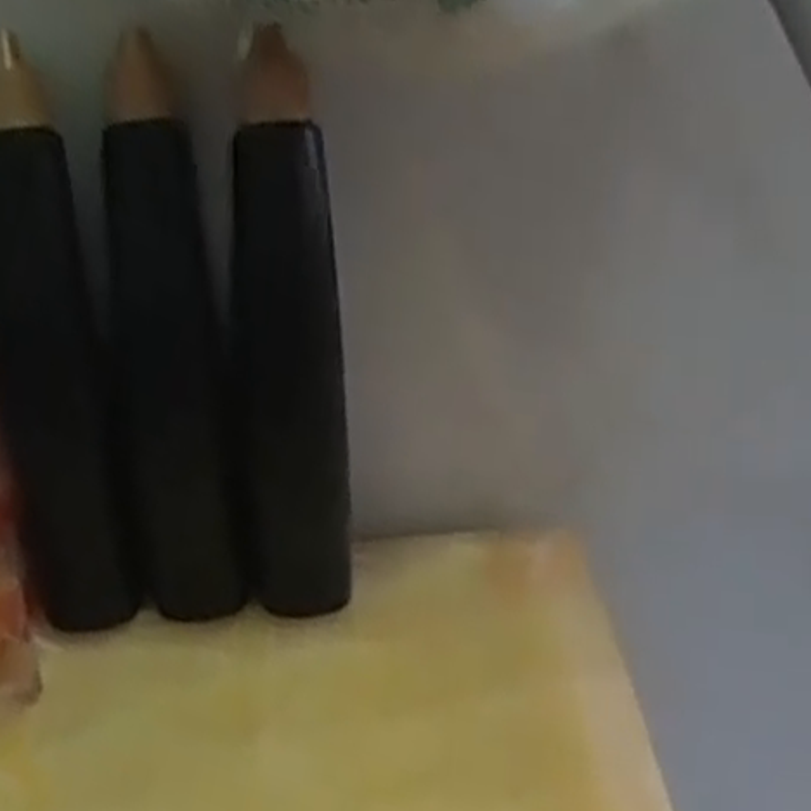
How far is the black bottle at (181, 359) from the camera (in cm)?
59.2
